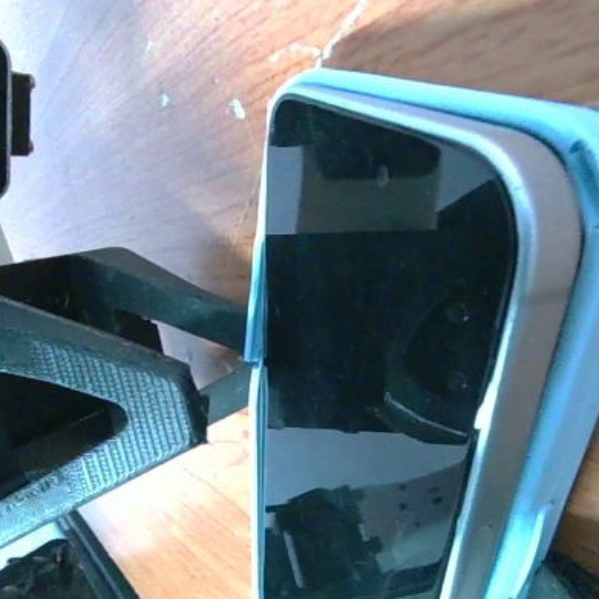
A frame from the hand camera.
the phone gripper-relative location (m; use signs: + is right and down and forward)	+0.015, -0.053, +0.008
